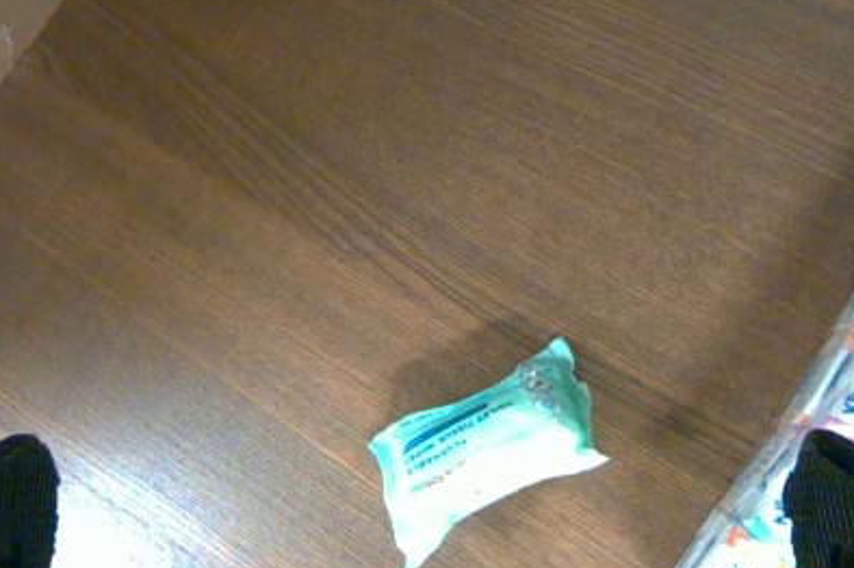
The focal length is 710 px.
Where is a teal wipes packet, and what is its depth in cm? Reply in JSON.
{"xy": [464, 452], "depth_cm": 34.4}
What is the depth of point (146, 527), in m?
0.403
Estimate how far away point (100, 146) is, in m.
0.485
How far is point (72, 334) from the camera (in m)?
0.448
